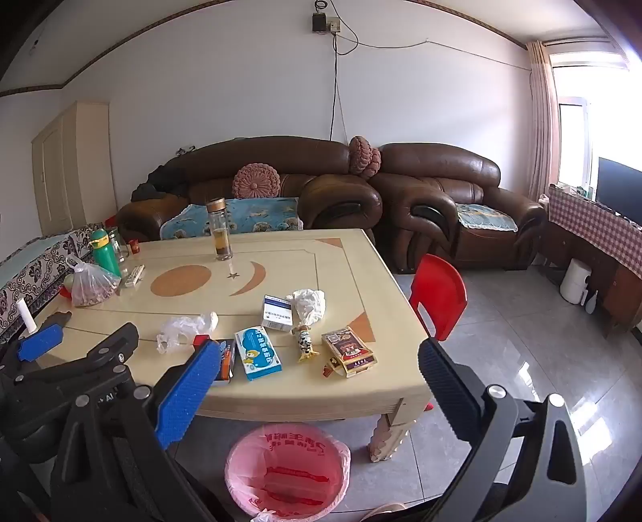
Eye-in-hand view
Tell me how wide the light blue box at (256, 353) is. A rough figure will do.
6 cm
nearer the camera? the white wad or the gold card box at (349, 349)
the gold card box
